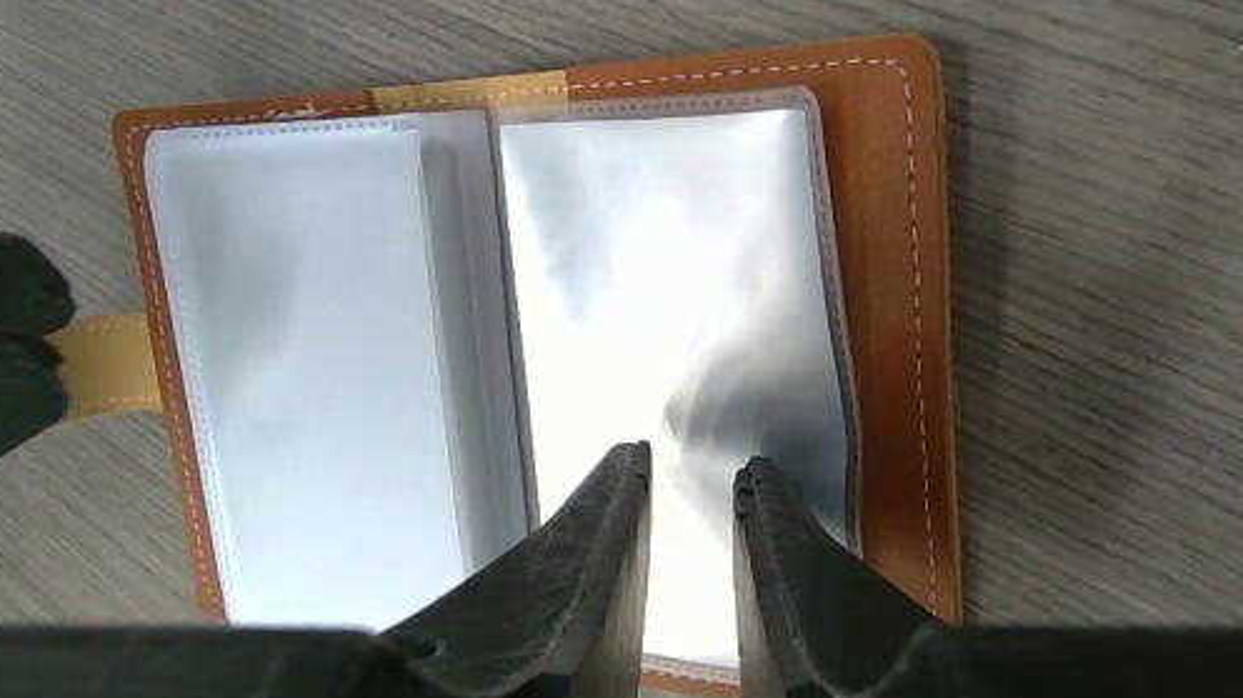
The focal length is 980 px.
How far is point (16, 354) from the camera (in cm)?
13.6
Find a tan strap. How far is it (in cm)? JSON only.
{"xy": [111, 374], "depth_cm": 19.5}
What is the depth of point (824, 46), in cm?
13.0
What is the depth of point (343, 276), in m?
0.163
